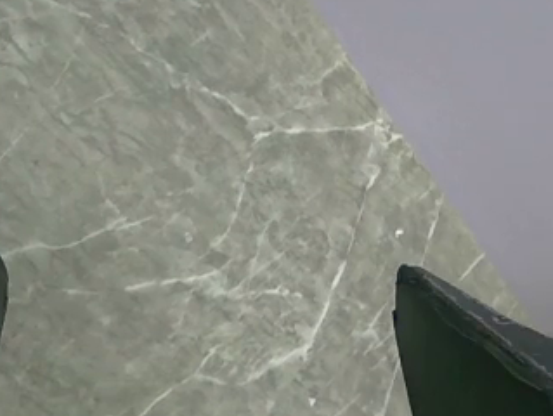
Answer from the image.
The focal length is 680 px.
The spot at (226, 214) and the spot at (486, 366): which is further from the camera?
The spot at (226, 214).
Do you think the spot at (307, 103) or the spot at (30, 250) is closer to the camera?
The spot at (30, 250).
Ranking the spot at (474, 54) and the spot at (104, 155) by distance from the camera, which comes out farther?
The spot at (474, 54).
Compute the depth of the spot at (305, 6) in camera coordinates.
About 25.2 inches.
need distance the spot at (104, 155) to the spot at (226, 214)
About 4.4 inches.
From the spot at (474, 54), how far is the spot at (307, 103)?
About 6.1 inches.
